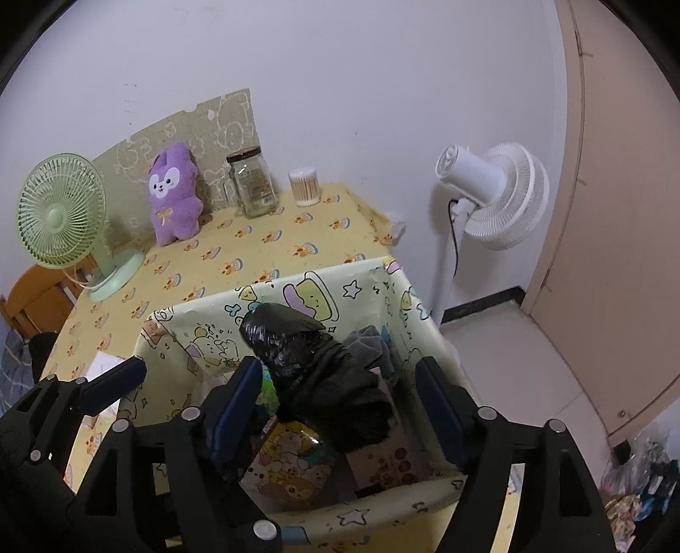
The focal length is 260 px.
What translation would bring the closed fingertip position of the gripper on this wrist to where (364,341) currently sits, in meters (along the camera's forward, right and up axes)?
(0.048, 0.017, 0.003)

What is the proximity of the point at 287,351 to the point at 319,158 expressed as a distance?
0.557 m

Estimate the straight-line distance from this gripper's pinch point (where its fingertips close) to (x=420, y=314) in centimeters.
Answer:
5.1

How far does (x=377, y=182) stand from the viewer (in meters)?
0.636

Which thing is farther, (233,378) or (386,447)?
(386,447)

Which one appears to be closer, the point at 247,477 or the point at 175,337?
the point at 247,477

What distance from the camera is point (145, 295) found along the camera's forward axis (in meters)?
0.365

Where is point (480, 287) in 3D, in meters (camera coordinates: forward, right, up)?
(1.027, 0.625, 0.025)

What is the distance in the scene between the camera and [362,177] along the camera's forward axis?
2.032 ft

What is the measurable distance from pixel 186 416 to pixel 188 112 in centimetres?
63.1

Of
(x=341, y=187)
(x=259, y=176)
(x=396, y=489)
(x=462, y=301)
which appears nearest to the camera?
(x=396, y=489)

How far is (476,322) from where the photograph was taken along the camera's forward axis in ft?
3.677

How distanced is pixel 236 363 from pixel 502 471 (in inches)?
8.14

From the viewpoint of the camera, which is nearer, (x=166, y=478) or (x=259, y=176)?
(x=166, y=478)

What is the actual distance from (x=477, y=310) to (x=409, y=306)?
1182mm

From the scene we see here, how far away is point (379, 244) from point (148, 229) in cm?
60.9

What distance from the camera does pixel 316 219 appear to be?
0.456 m

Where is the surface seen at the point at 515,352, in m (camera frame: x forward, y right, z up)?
(0.957, 0.794, -0.265)

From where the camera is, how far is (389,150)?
0.584 metres

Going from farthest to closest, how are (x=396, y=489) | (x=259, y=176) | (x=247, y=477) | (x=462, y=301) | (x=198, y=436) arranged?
(x=462, y=301)
(x=259, y=176)
(x=247, y=477)
(x=396, y=489)
(x=198, y=436)

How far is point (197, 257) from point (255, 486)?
0.412m

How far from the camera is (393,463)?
0.136 meters

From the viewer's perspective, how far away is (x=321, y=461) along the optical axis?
0.447ft

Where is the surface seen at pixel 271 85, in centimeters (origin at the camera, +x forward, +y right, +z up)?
(42.6, -14.4, 45.4)

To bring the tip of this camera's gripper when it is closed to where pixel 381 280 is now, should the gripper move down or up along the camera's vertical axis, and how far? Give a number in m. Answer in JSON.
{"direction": "up", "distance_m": 0.045}

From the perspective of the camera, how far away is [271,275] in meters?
0.347

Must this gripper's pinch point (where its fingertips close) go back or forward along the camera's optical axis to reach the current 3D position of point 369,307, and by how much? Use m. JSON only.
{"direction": "forward", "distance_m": 0.068}
